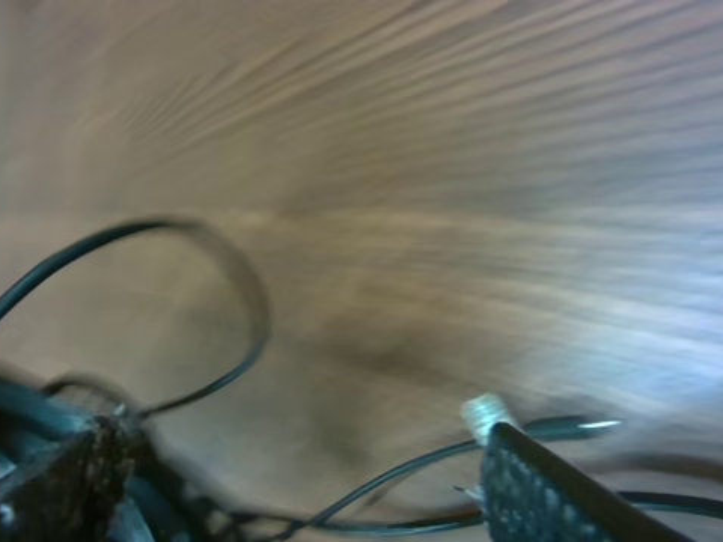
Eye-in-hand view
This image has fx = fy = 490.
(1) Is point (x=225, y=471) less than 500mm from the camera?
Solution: yes
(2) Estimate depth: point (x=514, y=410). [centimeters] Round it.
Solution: roughly 20cm
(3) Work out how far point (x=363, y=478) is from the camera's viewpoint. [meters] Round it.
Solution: roughly 0.24m
